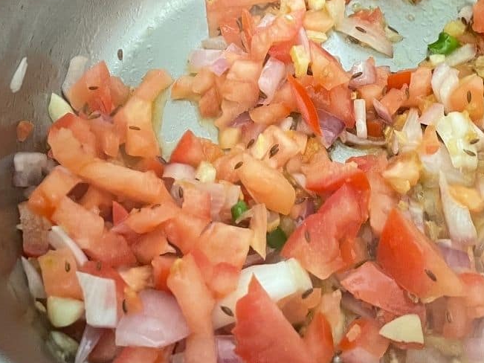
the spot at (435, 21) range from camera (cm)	34.5
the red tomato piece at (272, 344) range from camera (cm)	25.1
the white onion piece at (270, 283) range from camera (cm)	26.5
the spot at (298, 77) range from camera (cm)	31.5
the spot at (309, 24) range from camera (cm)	33.4
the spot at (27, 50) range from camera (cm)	30.1
